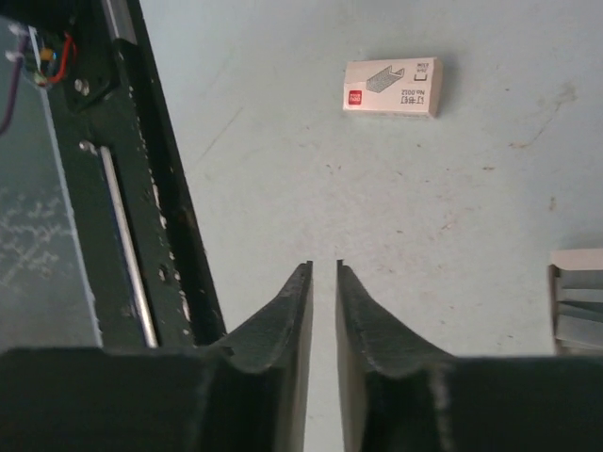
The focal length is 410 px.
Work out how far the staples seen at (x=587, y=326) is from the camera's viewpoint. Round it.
18 centimeters.
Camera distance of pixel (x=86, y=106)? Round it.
40 centimeters.
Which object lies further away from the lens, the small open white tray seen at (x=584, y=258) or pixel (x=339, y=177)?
Pixel (x=339, y=177).
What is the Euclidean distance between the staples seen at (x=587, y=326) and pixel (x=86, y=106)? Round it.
43 centimeters.
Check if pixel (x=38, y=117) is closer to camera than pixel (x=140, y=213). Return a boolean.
False
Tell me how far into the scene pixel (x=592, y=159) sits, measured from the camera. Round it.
19 centimeters.
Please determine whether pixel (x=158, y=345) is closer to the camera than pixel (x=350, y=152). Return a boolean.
False
